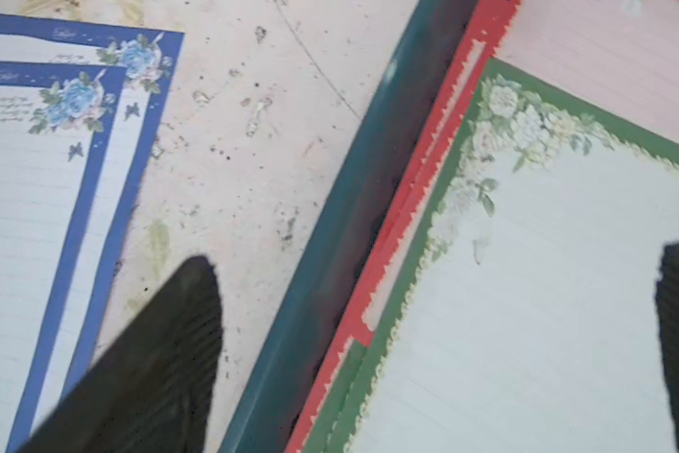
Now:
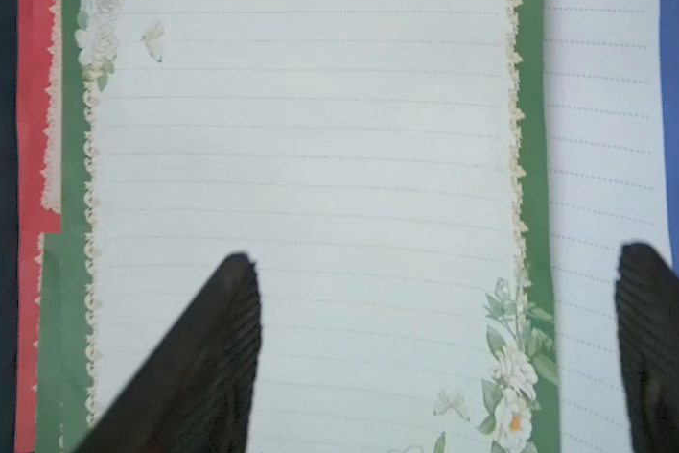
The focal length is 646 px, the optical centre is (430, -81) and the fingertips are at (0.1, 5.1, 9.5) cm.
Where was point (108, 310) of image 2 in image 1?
[371, 423]
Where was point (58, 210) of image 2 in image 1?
[370, 328]
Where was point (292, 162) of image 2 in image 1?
[541, 387]
